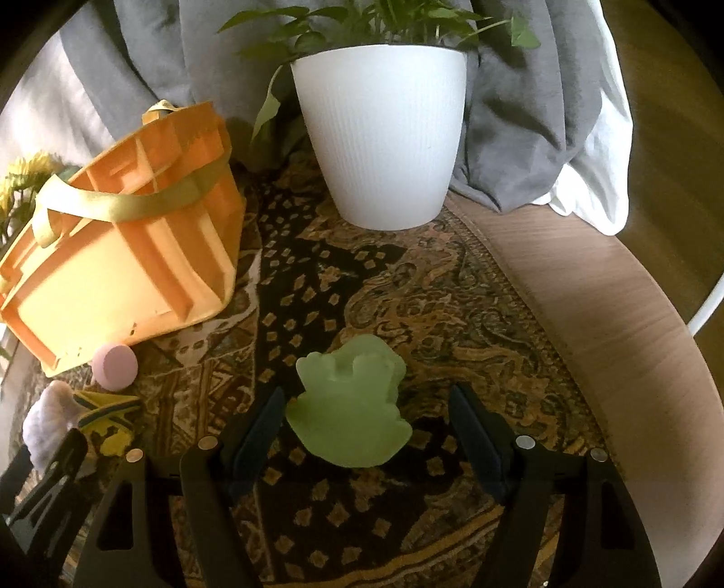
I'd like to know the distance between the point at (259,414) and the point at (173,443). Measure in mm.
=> 100 mm or so.
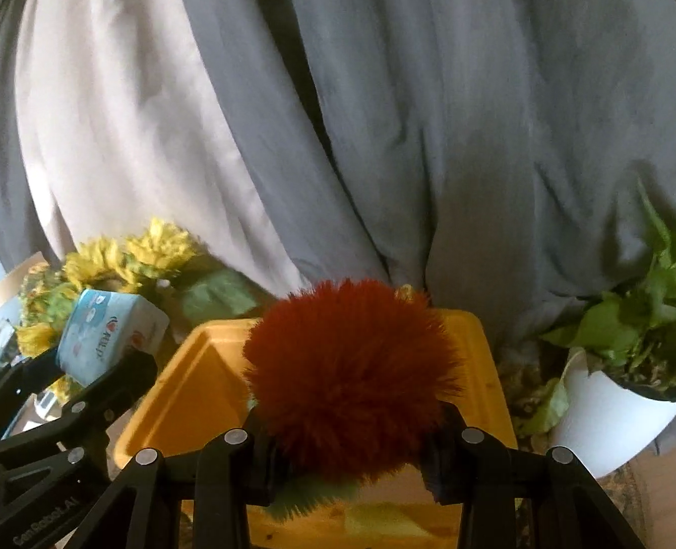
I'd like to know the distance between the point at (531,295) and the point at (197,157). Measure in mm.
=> 435 mm or so.
